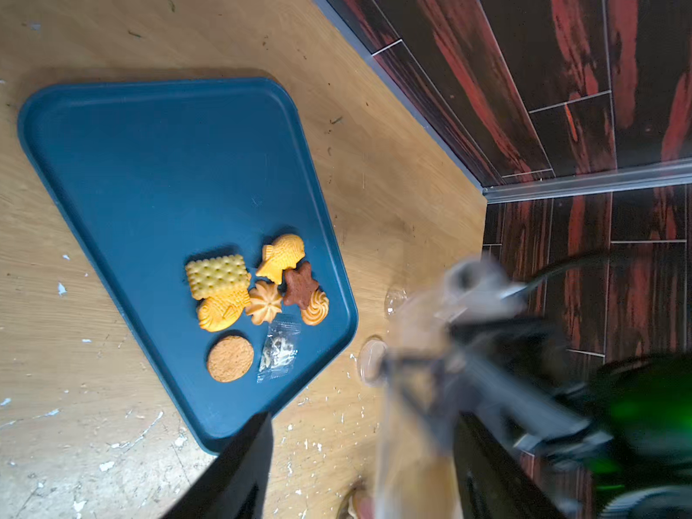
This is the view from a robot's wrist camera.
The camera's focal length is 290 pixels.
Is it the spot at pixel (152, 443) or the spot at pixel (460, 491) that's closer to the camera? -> spot at pixel (460, 491)
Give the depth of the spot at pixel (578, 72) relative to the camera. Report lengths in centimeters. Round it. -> 41
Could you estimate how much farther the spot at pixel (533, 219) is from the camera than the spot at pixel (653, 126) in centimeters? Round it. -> 24
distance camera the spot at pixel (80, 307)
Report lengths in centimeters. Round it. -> 22
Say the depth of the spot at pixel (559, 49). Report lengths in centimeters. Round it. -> 38
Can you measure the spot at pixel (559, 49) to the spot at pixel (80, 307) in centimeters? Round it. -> 58
